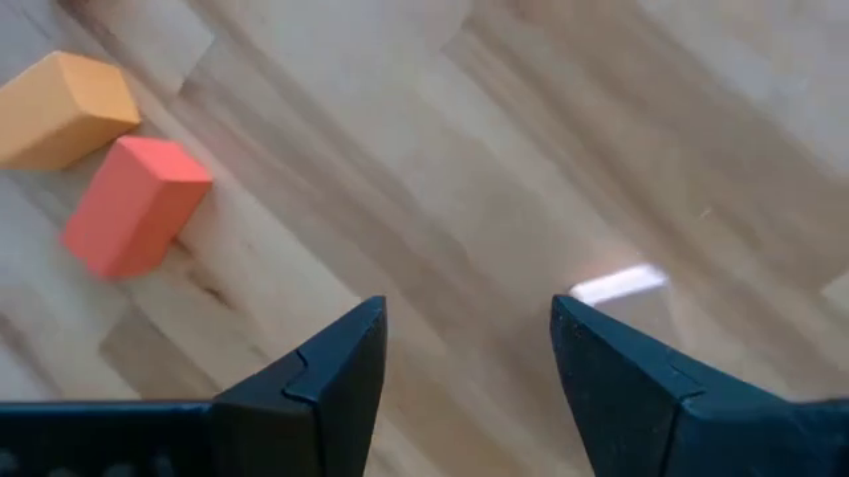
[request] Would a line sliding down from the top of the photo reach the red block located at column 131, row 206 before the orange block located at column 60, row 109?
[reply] no
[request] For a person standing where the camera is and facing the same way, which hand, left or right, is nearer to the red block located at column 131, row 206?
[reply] left
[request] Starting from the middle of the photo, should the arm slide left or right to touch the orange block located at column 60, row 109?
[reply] left
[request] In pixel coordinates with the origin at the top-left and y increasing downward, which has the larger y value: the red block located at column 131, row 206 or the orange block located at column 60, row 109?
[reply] the red block
